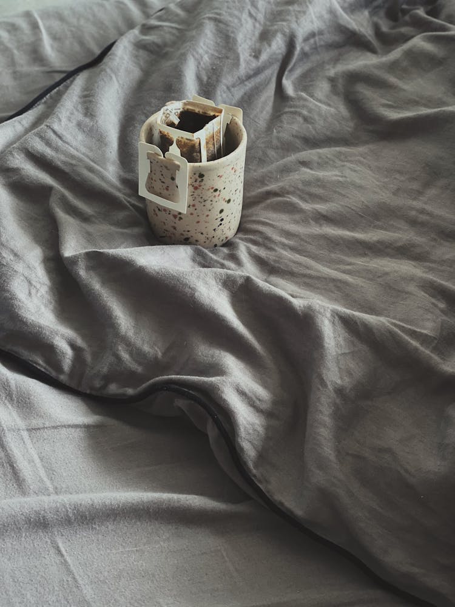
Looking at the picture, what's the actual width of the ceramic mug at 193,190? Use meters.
About 0.081 m across.
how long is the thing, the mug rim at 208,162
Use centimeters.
8.0 cm or so.
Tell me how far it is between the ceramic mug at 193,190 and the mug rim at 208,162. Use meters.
approx 0.025 m
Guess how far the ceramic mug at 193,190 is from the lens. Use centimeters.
Its depth is about 76.7 cm.
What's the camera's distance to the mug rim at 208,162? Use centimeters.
The depth is 75.6 cm.
